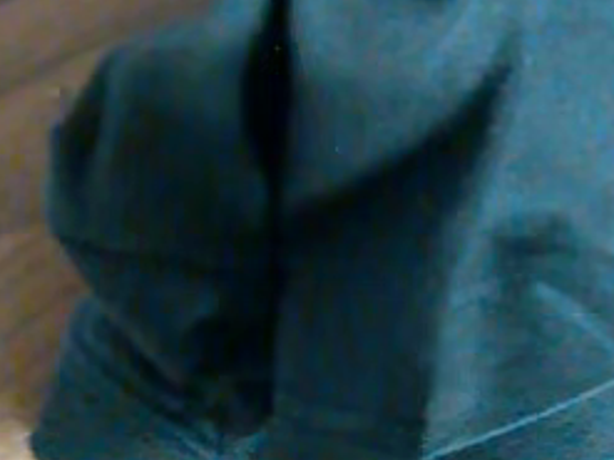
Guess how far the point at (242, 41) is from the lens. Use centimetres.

10.4 cm

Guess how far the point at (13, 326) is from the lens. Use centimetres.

14.1 cm

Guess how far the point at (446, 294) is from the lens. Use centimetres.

10.6 cm

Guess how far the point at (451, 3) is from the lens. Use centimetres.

9.3 cm

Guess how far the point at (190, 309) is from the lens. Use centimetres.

11.5 cm

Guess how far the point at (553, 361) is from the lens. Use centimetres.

12.4 cm

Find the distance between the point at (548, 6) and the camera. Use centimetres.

12.2 cm

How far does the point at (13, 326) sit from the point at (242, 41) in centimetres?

6.8 cm

